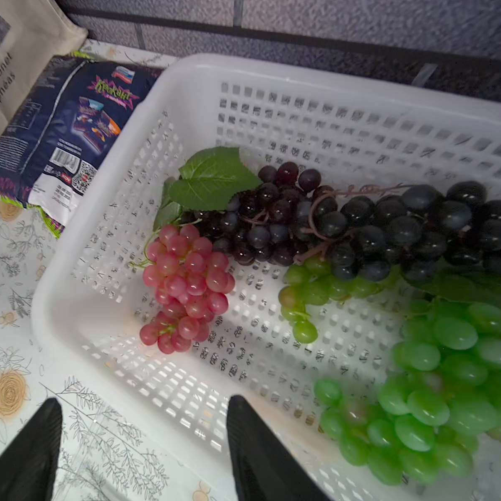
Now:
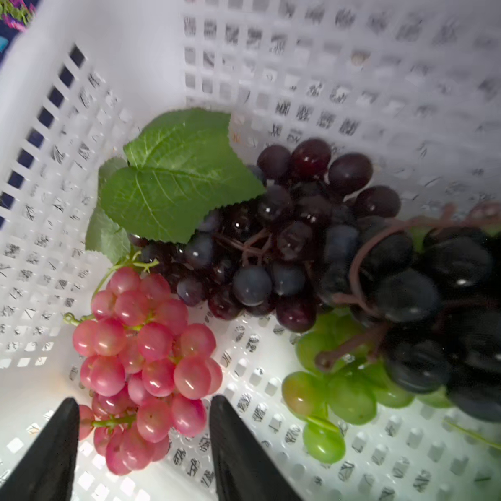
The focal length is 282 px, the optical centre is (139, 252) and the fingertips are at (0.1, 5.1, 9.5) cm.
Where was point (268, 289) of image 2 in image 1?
[268, 238]
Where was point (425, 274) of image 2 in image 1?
[342, 216]
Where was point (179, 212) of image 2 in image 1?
[216, 196]
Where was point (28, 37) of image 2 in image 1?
[146, 105]
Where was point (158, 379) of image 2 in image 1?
[197, 284]
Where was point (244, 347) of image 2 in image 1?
[253, 288]
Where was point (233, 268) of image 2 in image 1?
[247, 231]
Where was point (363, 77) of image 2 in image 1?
[318, 132]
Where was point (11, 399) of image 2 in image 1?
[105, 315]
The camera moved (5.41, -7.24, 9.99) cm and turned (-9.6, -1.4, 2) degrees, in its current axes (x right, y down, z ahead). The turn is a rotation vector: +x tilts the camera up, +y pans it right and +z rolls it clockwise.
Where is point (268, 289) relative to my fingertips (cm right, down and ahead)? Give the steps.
Same point in image 1: (268, 238)
Lens distortion: small
With the camera's turn undone = (268, 238) rotated by (9.6, 1.4, -2) degrees = (278, 184)
Shift in y = 184 - 289 = -105 px
Pixels from centre = 184 - 252 = -68 px
Depth = (focal length * move down - pixels from centre * move ahead) / shift = (282 * (-7.24) - (-68) * 9.99) / (-105) = (-2041.68 - (-679.32)) / (-105) = -1362.36 / (-105) = 13.0 cm
Right of the camera = (x - centre x) * depth / focal length = (268 - 139) * 13.0 / 282 = 5.9 cm
Down from the camera = (y - centre y) * depth / focal length = (289 - 252) * 13.0 / 282 = 1.7 cm
Offset = (right, down, depth) - fingertips = (5.9, 1.7, 13.0) - (0.1, 5.1, 9.5) = (5.8, -3.4, 3.5) cm
Is that point where the fingertips would close? no
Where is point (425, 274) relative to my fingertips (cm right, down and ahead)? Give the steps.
Same point in image 1: (342, 216)
Lens distortion: small
With the camera's turn undone = (342, 216) rotated by (9.6, 1.4, -2) degrees = (359, 158)
Shift in y = 158 - 274 = -116 px
Pixels from centre = 158 - 252 = -94 px
Depth = (focal length * move down - pixels from centre * move ahead) / shift = (282 * (-7.24) - (-94) * 9.99) / (-116) = (-2041.68 - (-939.06)) / (-116) = -1102.62 / (-116) = 9.5 cm
Right of the camera = (x - centre x) * depth / focal length = (425 - 139) * 9.5 / 282 = 9.6 cm
Down from the camera = (y - centre y) * depth / focal length = (274 - 252) * 9.5 / 282 = 0.7 cm
Offset = (right, down, depth) - fingertips = (9.6, 0.7, 9.5) - (0.1, 5.1, 9.5) = (9.5, -4.4, 0.0) cm
Is that point where the fingertips would close? no
